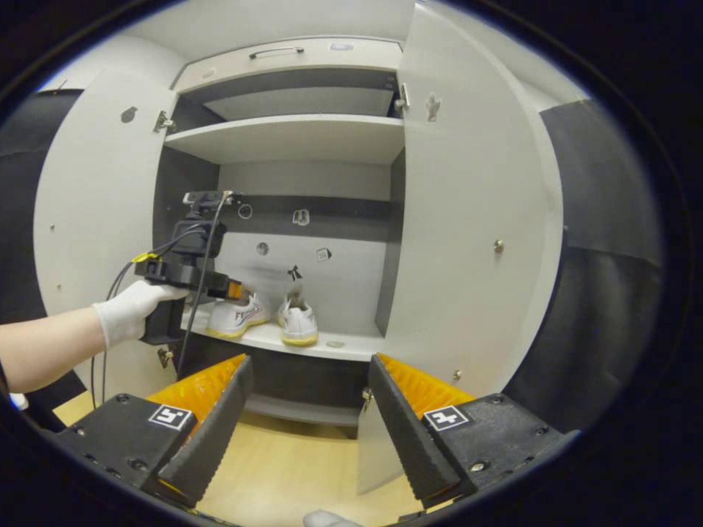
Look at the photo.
Say how far point (297, 238) is from the cabinet shelf at (343, 344). Measure in cm. No need to be exact.
Roughly 35 centimeters
Camera distance of the cabinet shelf at (343, 344), in cm? No need to be exact.
Roughly 43 centimeters
Estimate the true distance between point (444, 358) and point (340, 231). Measure in cm. No need to be exact.
Roughly 51 centimeters
how far point (146, 213) from point (387, 165)
Measure in cm. No need to be exact.
Roughly 60 centimeters
What is the depth value of point (340, 231), in cm? No need to be exact.
Roughly 63 centimeters
Work out how far point (223, 321) is from point (283, 389). Measure in cm. No need to be exact.
Roughly 27 centimeters
Could you check if point (297, 238) is closer to the camera than 100 centimeters?
Yep
